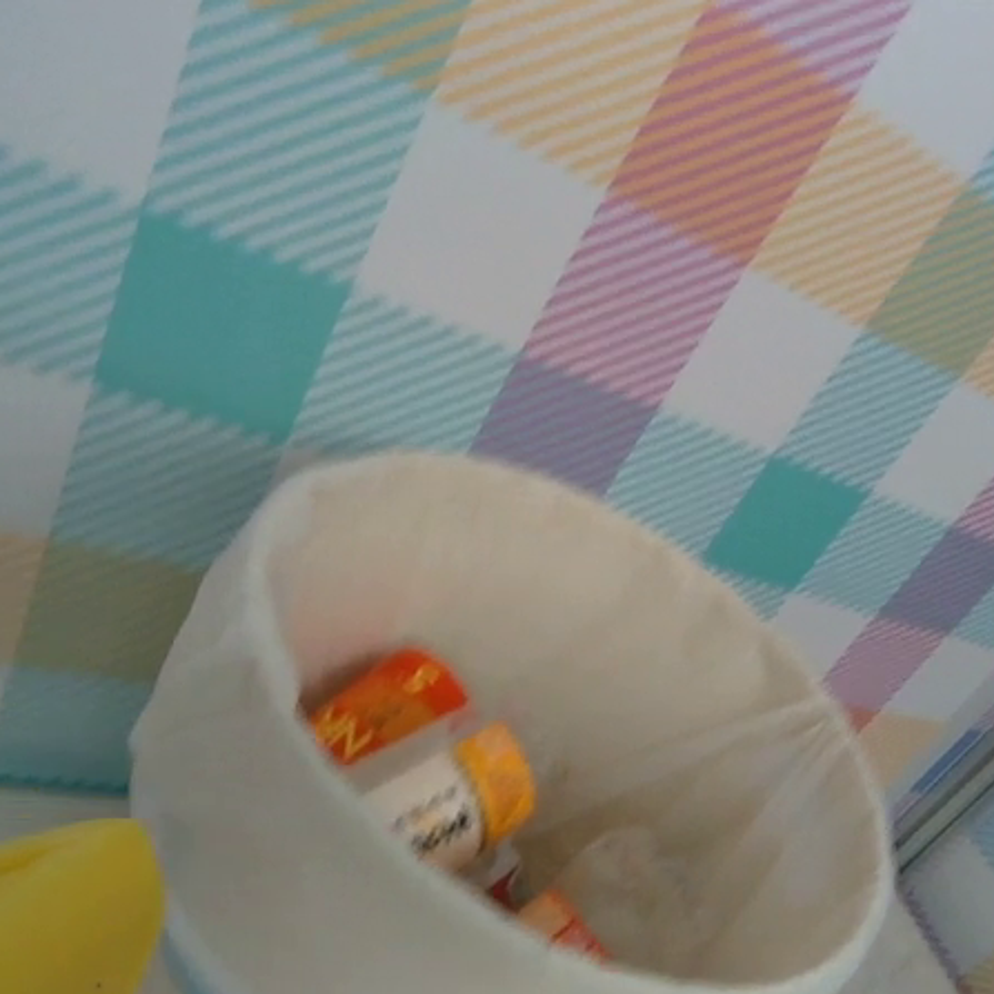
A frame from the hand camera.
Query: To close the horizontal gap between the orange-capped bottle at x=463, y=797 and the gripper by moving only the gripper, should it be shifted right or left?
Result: Left
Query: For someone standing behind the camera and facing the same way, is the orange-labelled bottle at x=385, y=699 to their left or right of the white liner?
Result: Left
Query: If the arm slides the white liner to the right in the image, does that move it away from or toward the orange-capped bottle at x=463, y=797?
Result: Away from
